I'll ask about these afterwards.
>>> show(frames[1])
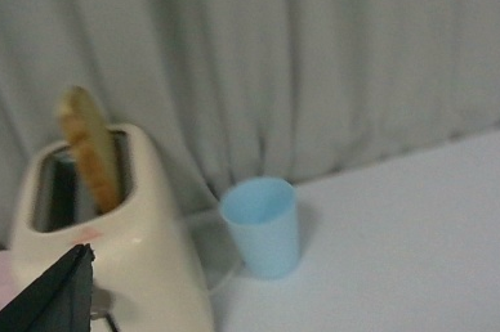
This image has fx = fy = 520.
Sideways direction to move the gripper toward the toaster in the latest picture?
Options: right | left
left
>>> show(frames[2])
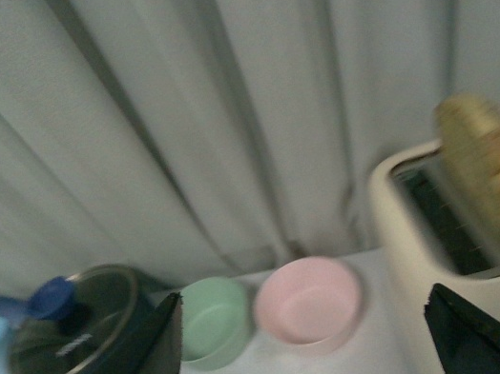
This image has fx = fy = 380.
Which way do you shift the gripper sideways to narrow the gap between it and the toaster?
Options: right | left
right
